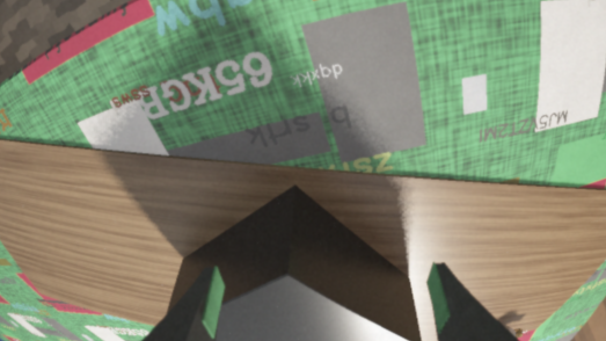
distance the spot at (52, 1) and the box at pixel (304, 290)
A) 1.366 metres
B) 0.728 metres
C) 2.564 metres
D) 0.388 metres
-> A
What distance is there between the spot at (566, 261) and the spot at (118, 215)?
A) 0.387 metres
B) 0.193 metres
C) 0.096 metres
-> A
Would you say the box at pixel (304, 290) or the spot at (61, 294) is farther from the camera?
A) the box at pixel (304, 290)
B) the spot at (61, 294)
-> B
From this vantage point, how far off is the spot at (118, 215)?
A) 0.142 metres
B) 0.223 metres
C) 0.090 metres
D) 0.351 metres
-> B
